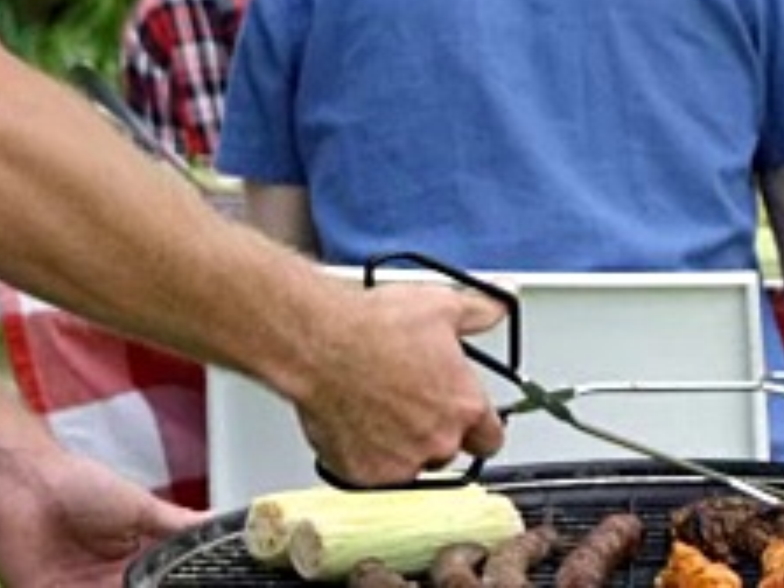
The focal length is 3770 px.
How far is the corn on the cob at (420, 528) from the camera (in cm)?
284.8
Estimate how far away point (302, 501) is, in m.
2.863
